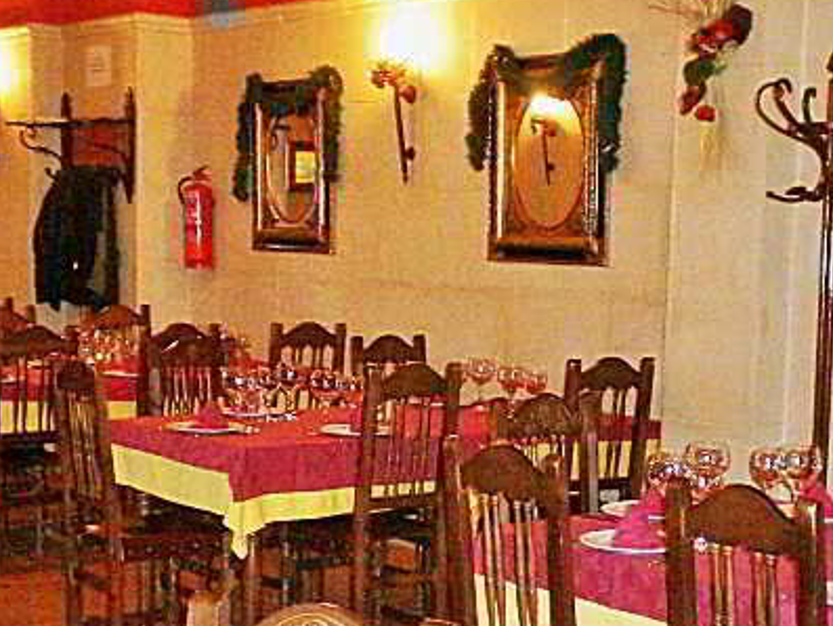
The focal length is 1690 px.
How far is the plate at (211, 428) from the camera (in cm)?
557.3
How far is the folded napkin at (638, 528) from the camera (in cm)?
386.8
